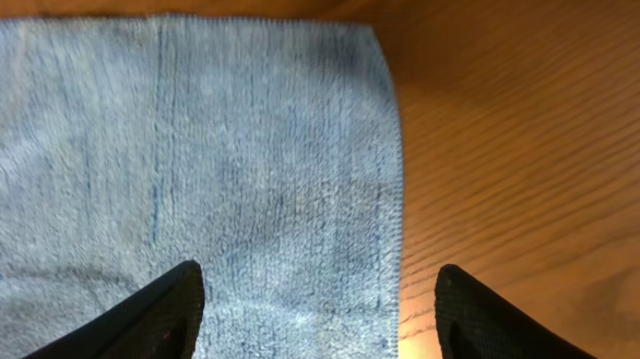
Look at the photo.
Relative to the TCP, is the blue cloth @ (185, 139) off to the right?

no

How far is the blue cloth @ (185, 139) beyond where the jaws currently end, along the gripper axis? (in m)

0.111

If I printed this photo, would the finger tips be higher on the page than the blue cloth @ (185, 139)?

no

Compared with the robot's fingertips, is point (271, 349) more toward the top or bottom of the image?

bottom

